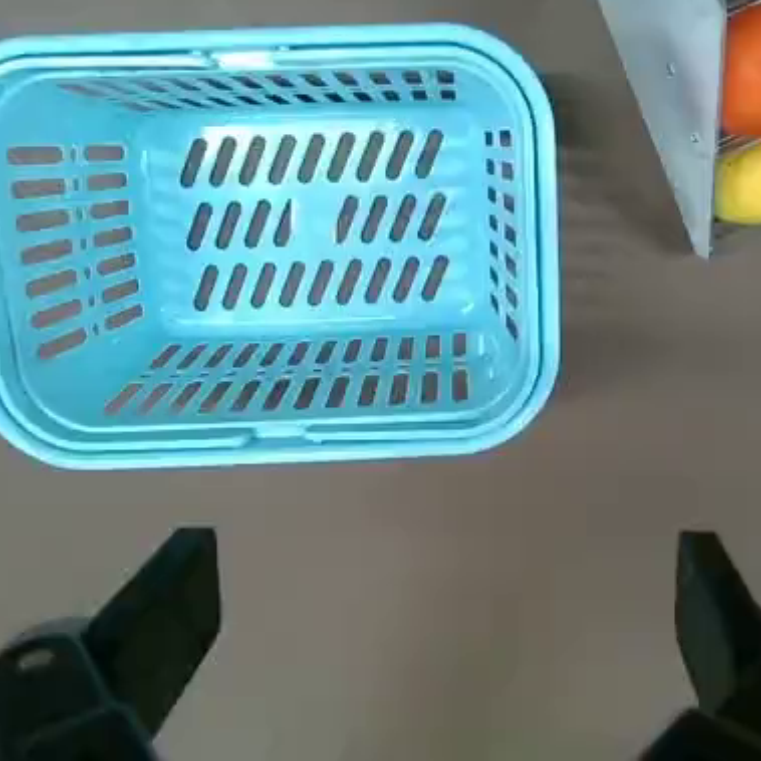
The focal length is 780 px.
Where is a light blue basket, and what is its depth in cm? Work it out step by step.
Location: (549, 237)
Opposite edges: (240, 32), (254, 463)
Size in the image = sqrt((254 - 240)^2 + (463 - 32)^2) = 431 px
True size ≈ 23.1 cm
Depth = focal length * true size / size in the image = 780 * 23.1 / 431 = 41.8 cm
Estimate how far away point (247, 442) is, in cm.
43.8
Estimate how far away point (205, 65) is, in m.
0.403
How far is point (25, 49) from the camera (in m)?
0.390
